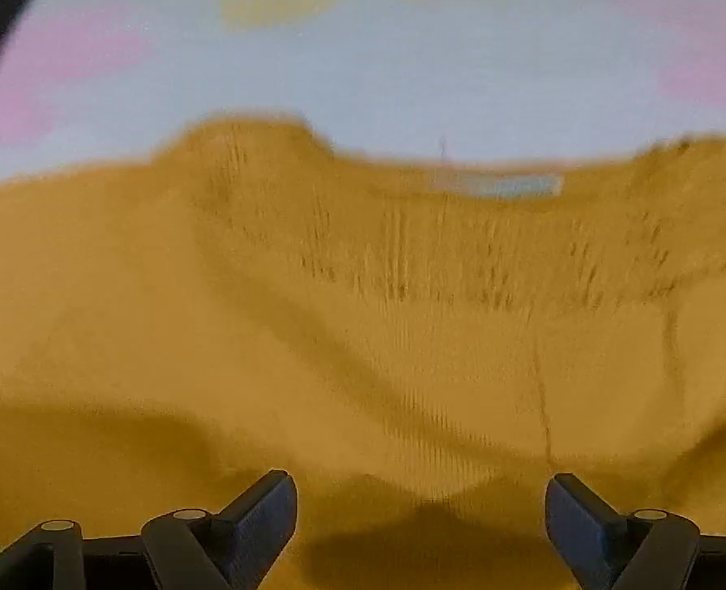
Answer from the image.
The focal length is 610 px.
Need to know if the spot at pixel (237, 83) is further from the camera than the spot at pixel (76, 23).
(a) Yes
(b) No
b
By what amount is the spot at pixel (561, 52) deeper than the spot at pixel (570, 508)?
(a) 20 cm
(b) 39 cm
a
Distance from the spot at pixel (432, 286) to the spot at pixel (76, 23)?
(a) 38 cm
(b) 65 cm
a
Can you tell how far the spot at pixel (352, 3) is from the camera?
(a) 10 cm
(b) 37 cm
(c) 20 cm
b
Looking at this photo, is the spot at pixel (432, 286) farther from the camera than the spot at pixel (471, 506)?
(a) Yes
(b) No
a
